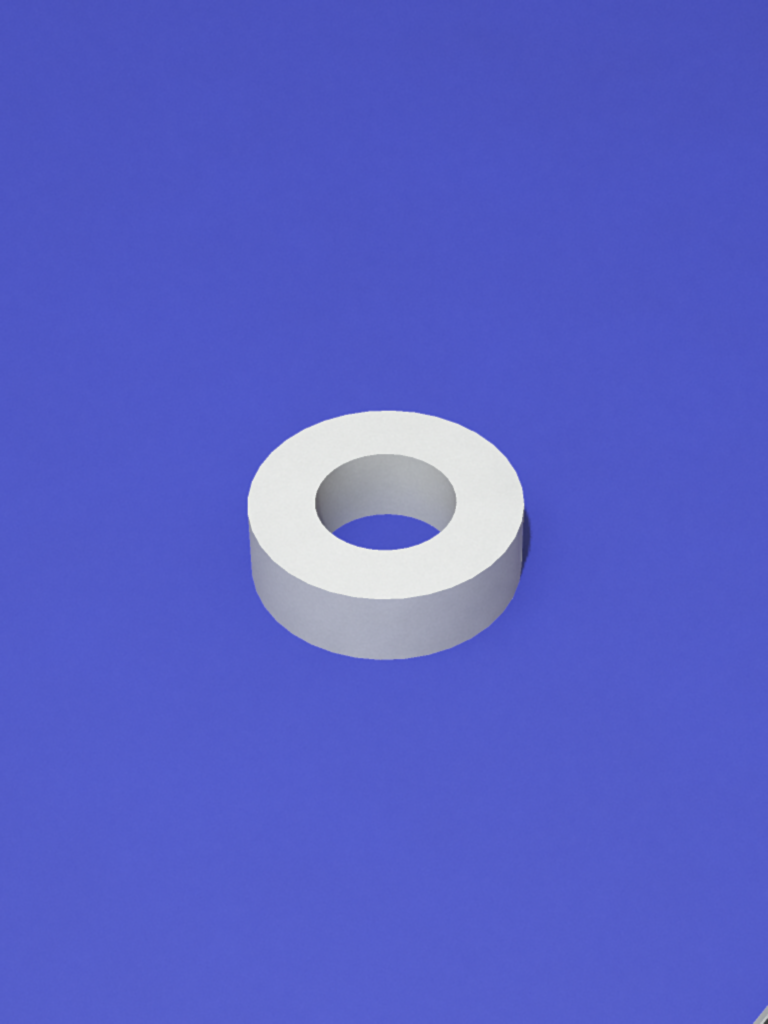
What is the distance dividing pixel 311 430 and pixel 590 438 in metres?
0.072

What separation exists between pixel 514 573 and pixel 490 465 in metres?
0.026

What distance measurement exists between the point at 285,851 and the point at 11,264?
0.213 m

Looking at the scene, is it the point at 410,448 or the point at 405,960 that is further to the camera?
the point at 410,448

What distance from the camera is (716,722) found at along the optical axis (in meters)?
0.532

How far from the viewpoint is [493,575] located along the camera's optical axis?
544 mm

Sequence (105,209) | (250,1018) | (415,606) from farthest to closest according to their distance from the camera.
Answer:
(105,209), (415,606), (250,1018)

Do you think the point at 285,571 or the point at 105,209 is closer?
the point at 285,571

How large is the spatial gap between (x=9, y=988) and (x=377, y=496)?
15.3cm

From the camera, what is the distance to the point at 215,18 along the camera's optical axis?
2.425 ft

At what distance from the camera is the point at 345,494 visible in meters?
0.572

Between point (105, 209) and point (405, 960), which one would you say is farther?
point (105, 209)

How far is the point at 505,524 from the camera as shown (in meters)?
0.550

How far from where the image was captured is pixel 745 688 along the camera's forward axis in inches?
21.21

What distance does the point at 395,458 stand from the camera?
0.568 m

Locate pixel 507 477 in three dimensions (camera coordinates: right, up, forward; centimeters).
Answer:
(2.8, 0.8, 56.1)

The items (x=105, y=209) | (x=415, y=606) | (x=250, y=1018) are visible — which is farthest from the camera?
(x=105, y=209)

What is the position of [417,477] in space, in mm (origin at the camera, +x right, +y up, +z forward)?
(8, 8, 570)

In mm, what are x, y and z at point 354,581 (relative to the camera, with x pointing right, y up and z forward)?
(-6, -15, 537)

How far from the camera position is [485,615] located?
550mm

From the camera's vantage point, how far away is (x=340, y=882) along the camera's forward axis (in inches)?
19.72

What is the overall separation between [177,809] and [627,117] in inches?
10.88
